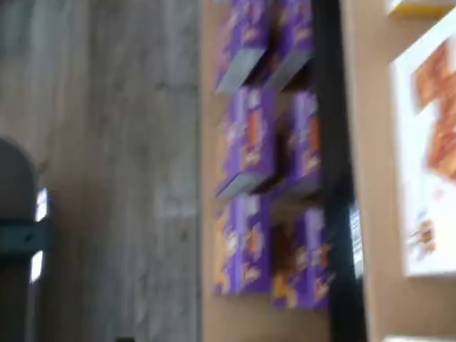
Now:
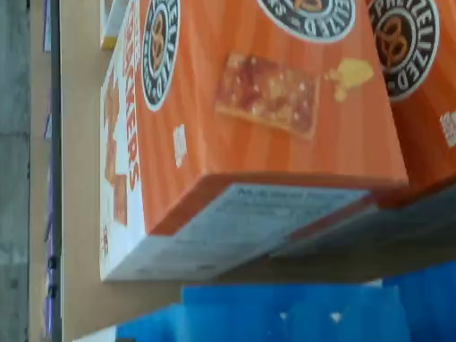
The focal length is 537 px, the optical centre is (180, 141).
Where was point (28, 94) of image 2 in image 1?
[194, 47]
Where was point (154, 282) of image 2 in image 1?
out of view
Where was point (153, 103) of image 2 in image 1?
out of view
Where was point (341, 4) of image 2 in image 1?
out of view
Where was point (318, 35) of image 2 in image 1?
out of view
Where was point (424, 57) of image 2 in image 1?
out of view
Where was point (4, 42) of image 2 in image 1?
out of view
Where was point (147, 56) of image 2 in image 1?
out of view
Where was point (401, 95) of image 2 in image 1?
out of view
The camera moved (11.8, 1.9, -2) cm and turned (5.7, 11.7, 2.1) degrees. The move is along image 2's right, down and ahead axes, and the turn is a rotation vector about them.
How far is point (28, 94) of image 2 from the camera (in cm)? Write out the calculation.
In image 1: (194, 47)
Lens distortion: small
Without the rotation = (194, 47) rotated by (-5.7, -11.7, -2.1) degrees = (81, 102)
Disparity in x = 81 - 28 = 53 px
Pixels from centre = 81 - 180 = -99 px
Depth = (focal length × move right - pixels from centre × move ahead) / disparity = (537 × 11.8 - (-99) × (-2)) / 53 = (6336.6 - 198) / 53 = 6138.6 / 53 = 115.8 cm
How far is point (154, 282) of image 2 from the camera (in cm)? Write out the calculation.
In image 1: out of view, so can't triangulate
Depth ≈ 34.8 cm
